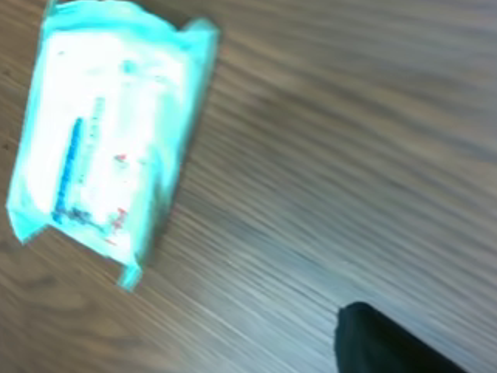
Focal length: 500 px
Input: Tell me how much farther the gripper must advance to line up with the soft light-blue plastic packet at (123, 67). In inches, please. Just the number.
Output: 5.0
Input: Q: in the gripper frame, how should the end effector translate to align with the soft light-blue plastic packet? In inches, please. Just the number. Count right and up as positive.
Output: -0.9, 0.5
